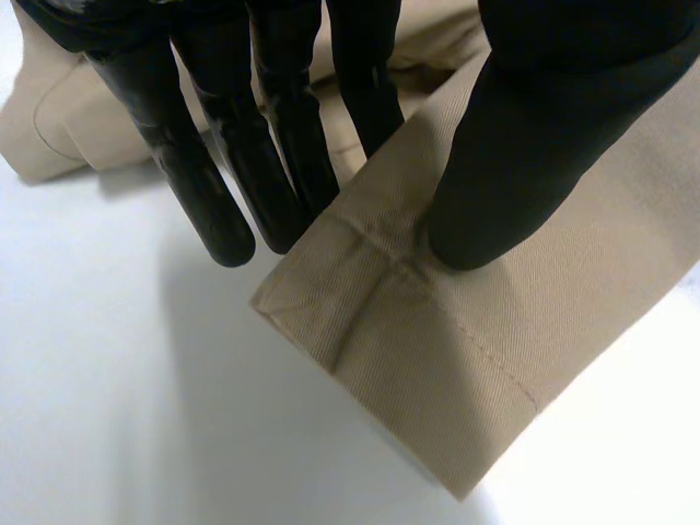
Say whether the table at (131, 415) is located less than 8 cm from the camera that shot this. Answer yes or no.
No.
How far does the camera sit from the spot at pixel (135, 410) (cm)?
About 17.5 cm.
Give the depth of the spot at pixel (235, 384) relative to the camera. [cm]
The depth is 17.6 cm.
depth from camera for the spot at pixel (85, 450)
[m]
It's roughly 0.171 m from the lens.
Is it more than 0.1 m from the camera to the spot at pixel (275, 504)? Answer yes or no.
Yes.
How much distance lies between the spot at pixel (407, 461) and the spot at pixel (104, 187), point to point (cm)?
My estimate is 19.9 cm.
